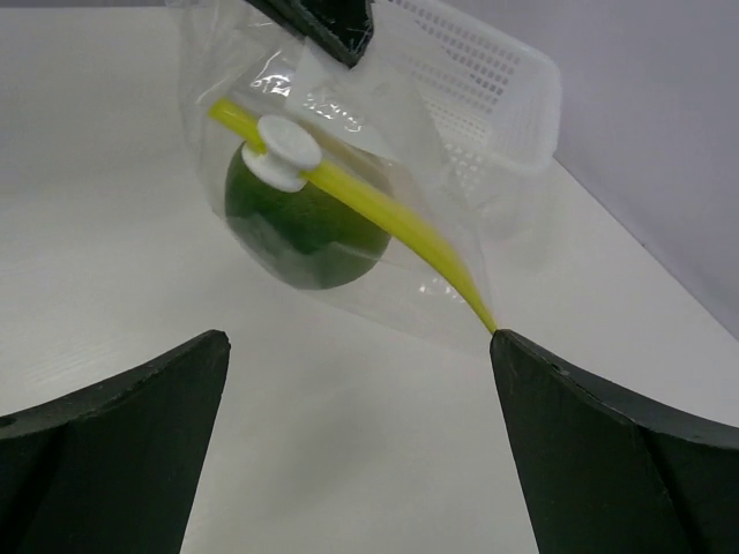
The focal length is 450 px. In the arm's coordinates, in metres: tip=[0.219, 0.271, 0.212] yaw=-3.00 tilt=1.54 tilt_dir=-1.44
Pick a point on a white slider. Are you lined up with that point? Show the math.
White slider: pixel (290, 143)
Going straight down, the gripper lands at: (271, 486)
Error right in the picture ~ -0.034 m (as if seen from straight overhead; perspective puts the point's pixel right of the landing spot)
Error up in the picture ~ 0.015 m
Picture right, in the arm's axes = (cos(yaw), sin(yaw)) = (cos(-3.00), sin(-3.00)) = (-0.990, -0.141)
Picture up, in the arm's axes = (-sin(yaw), cos(yaw)) = (0.141, -0.990)
Move = error right * picture right + error up * picture up = -0.034 * (-0.990, -0.141) + 0.015 * (0.141, -0.990) = (0.036, -0.010) m
New position = tip + move = (0.219, 0.271) + (0.036, -0.010) = (0.255, 0.261) m
Distance to move = sqrt(0.036**2 + (-0.010)**2) = 0.037 m
Lined up (within 0.02 m)? 0.037 >= 0.02, so no
